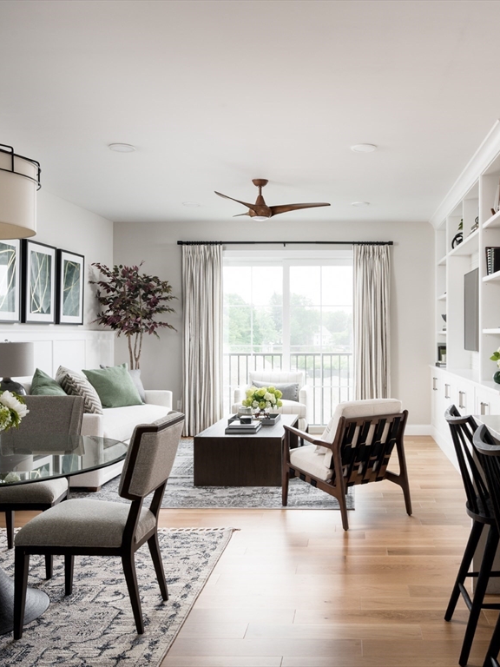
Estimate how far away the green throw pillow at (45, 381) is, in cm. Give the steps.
Endpoints: (29, 394), (67, 394)
Actual span ≈ 30.4 cm
Span in pixels = 67 − 29 = 38 px
Focal length ≈ 590 px
Depth = focal length × actual span / span in pixels = 590 × 30.4 / 38 = 472.0 cm
